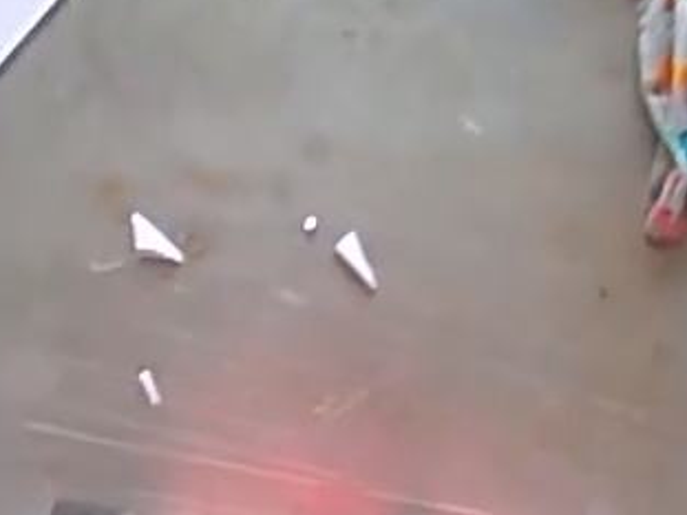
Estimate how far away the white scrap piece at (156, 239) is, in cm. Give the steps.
Opposite edges: (130, 215), (182, 264)
Real size ≈ 3.1 cm
Apparent size = √((182 − 130)² + (264 − 215)²) = 71 px
Focal length ≈ 1280 px
Distance from the camera = focal length × real size / apparent size = 1280 × 3.1 / 71 = 55.9 cm
